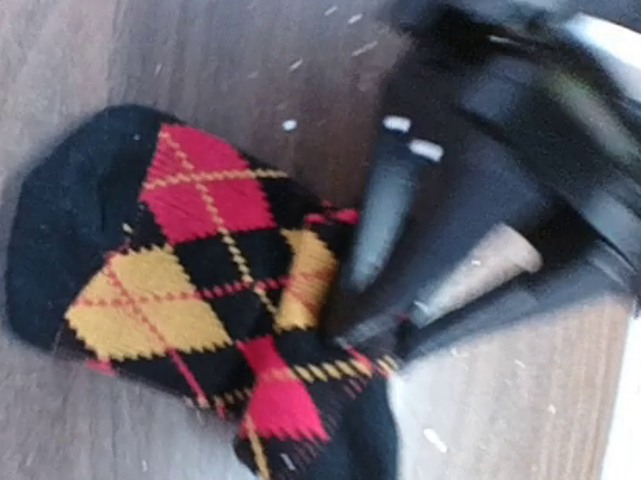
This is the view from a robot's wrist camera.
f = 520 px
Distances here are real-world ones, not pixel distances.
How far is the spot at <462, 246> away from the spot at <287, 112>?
roughly 8.2cm
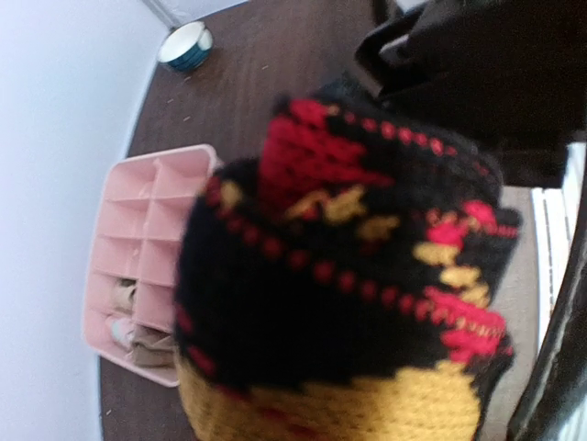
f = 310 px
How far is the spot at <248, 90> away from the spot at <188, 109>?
roughly 13.1cm
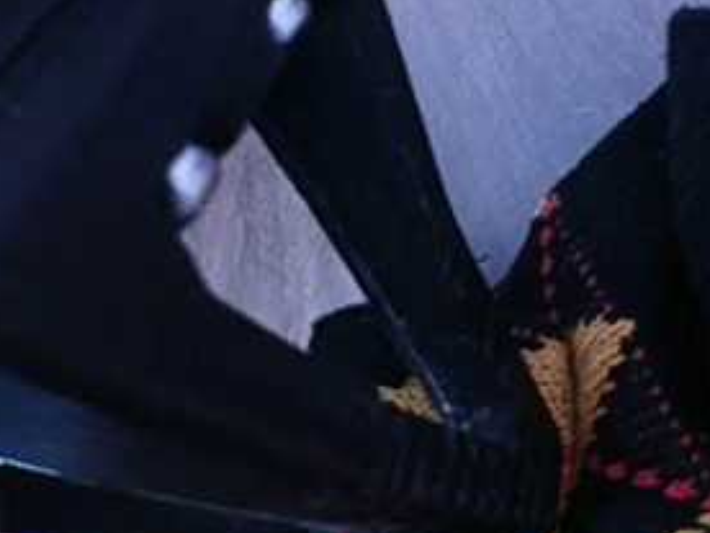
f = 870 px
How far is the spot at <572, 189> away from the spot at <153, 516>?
roughly 6.4cm
